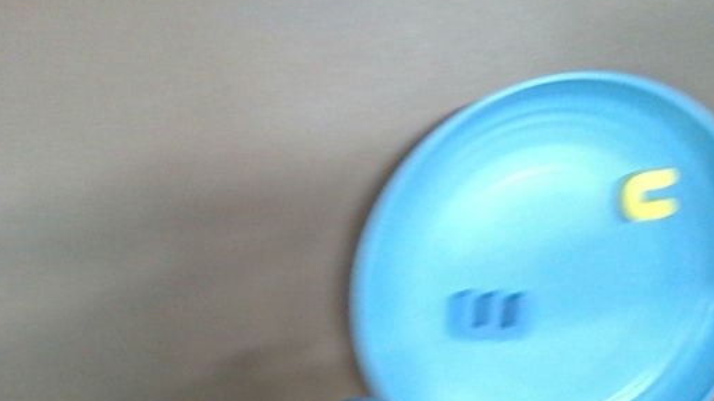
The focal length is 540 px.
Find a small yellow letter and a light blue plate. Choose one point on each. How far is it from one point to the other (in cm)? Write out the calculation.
Small yellow letter: pixel (639, 208), depth ≈ 25.4 cm
Light blue plate: pixel (558, 284), depth ≈ 26.7 cm
Difference across the image ≈ 5.0 cm
Depth difference = 26.7 - 25.4 = 1.3 cm
Straight-line distance = √(difference across the image² + depth difference²) = √(5.0² + 1.3²) = 5.2 cm
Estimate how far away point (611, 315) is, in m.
0.274
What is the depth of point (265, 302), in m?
0.254
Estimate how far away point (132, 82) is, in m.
0.223
